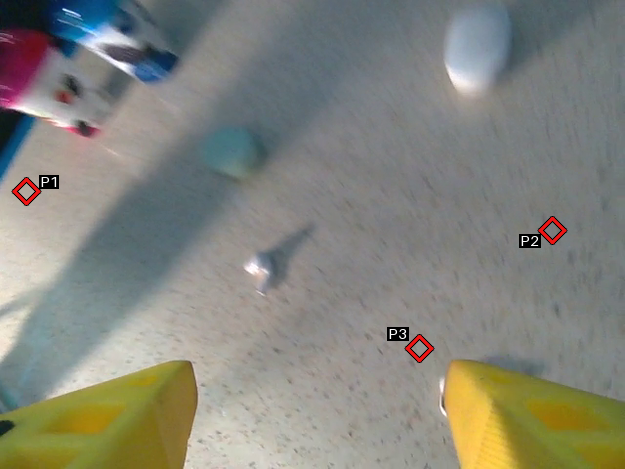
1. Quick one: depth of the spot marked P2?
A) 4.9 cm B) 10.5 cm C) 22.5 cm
C
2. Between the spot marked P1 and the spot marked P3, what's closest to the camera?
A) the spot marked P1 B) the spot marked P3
B
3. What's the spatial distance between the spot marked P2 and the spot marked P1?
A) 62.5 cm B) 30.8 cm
A
